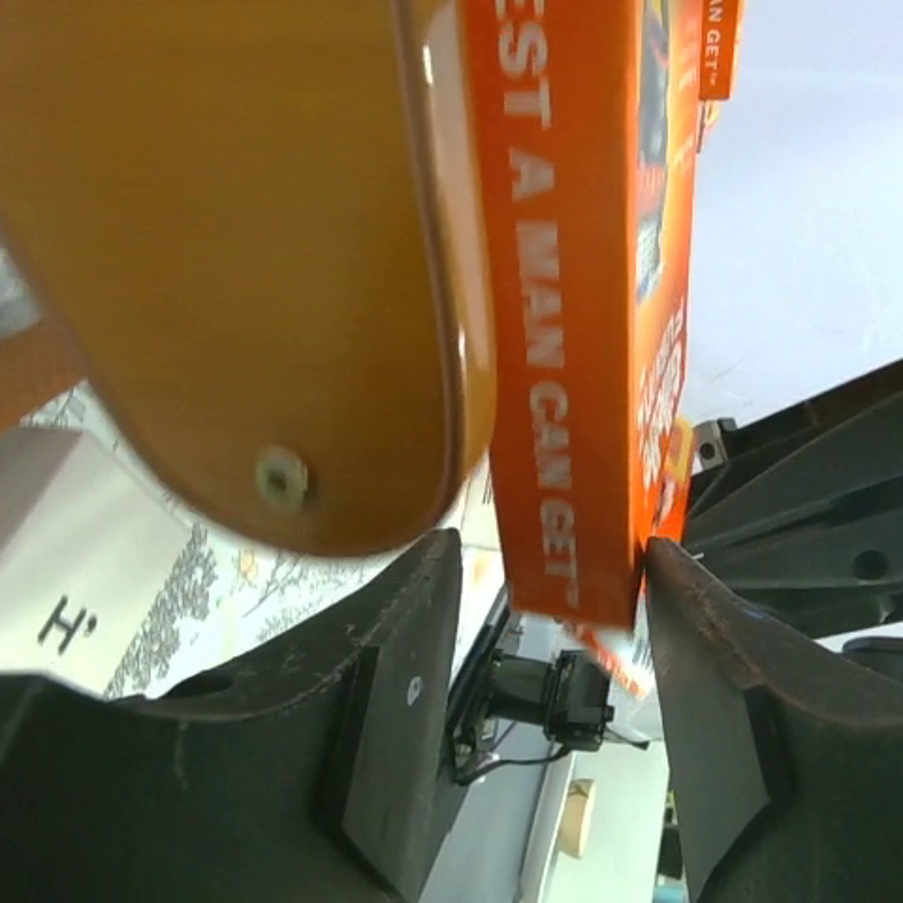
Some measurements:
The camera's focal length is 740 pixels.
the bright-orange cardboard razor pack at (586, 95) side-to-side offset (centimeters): right by 0.5
